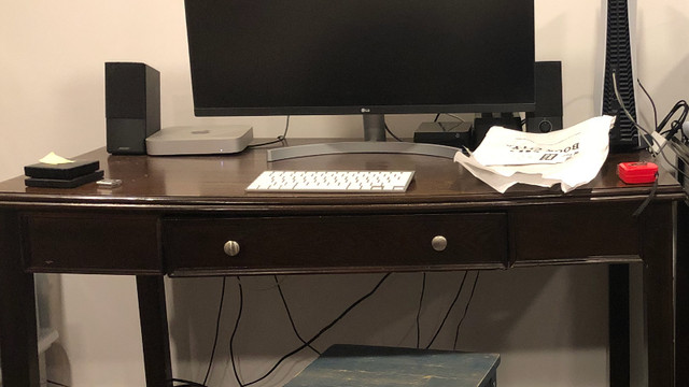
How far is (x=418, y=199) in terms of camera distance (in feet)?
4.75

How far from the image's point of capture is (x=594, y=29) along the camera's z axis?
1995 mm

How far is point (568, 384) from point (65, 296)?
1.33 m

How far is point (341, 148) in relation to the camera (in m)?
1.83

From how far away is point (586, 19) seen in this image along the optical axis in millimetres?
1989

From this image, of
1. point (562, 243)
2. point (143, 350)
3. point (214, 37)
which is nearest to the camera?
point (562, 243)

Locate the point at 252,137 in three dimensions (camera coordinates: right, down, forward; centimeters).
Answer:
(-21, -13, 200)

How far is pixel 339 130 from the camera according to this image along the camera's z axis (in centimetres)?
212

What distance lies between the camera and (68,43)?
216 centimetres

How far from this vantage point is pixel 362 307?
2201 millimetres

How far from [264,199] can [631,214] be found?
61 centimetres

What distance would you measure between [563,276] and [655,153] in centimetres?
53

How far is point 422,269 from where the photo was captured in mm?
1490

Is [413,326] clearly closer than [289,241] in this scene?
No

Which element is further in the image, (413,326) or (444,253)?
(413,326)

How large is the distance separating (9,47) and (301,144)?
2.69 ft

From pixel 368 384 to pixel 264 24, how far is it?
0.76 meters

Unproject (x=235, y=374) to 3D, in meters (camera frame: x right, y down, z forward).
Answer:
(-0.29, 0.47, 2.27)

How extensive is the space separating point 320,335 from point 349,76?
2.48ft

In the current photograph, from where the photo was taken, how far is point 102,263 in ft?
5.02

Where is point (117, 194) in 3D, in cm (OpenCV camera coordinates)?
(-39, 0, 151)

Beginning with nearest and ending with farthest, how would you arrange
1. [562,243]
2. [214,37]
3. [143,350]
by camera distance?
[562,243]
[214,37]
[143,350]

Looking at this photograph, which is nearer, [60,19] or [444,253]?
[444,253]
